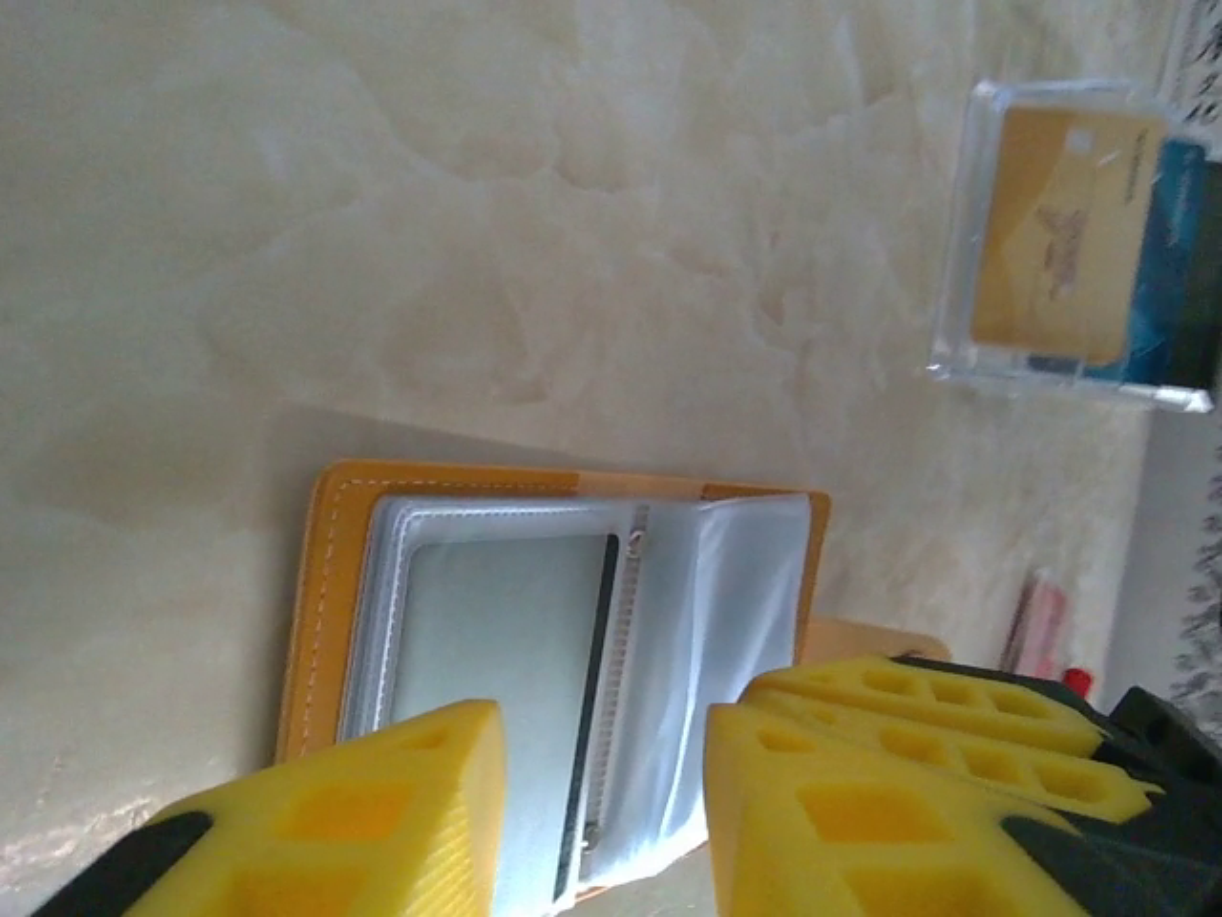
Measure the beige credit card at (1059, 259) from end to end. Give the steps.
Physical size: about 8.9 cm
Edges: (1042, 355), (1087, 109)
Size in pixels = sqrt((1087 - 1042)^2 + (355 - 109)^2) = 250 px
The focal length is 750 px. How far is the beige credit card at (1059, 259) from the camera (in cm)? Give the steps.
Depth = focal length * physical size / size in pixels = 750 * 8.9 / 250 = 26.7 cm
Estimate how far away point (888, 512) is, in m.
0.274
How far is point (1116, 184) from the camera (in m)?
0.268
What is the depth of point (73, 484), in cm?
9.9
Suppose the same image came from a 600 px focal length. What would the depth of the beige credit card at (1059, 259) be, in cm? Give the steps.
Depth = focal length * physical size / size in pixels = 600 * 8.9 / 250 = 21.4 cm
